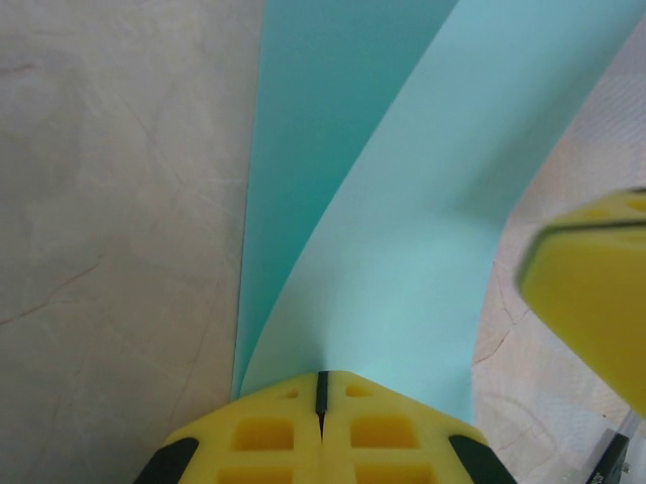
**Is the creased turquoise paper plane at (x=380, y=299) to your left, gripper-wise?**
no

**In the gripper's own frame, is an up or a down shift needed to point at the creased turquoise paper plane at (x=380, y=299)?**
up

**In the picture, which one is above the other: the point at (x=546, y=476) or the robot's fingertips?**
the robot's fingertips

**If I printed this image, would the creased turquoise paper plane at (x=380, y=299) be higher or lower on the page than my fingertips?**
higher

